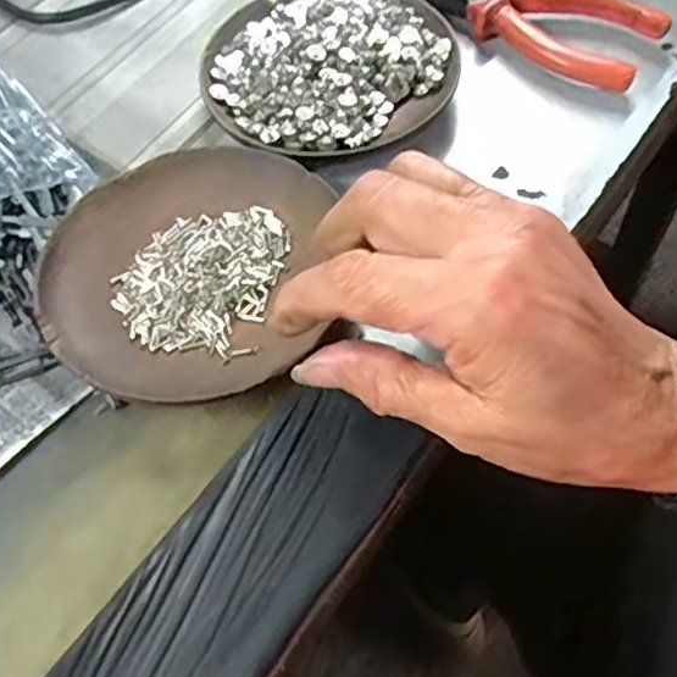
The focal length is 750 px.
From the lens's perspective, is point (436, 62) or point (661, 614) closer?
point (436, 62)

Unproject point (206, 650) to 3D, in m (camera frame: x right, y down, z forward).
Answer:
(-0.037, 0.088, 0.213)

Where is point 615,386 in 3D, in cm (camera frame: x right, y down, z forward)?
(7.4, 1.3, 19.8)

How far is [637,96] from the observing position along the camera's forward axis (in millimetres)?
331

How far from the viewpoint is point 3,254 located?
295 millimetres

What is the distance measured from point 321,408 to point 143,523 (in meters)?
0.068

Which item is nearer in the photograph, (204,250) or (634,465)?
(634,465)

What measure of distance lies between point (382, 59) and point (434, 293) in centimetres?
17.5

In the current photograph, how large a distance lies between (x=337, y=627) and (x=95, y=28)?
2.159 ft

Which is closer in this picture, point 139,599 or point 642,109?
point 139,599

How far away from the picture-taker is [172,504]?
0.244m

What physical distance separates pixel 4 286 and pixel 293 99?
139 mm

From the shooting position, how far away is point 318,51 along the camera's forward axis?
0.326 m

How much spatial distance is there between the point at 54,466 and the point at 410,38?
0.234 meters

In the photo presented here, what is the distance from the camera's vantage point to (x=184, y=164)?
30.6cm

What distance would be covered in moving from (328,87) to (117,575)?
210 mm

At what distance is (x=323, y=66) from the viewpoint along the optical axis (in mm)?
323

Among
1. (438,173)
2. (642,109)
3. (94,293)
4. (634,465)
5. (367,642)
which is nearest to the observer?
(634,465)

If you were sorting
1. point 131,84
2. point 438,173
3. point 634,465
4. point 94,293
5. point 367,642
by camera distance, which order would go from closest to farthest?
point 634,465
point 438,173
point 94,293
point 131,84
point 367,642

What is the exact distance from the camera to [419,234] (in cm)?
21.3

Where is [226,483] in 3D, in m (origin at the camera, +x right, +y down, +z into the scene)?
(-0.035, 0.046, 0.237)

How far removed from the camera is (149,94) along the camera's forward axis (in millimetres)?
356

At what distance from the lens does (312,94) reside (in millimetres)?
319
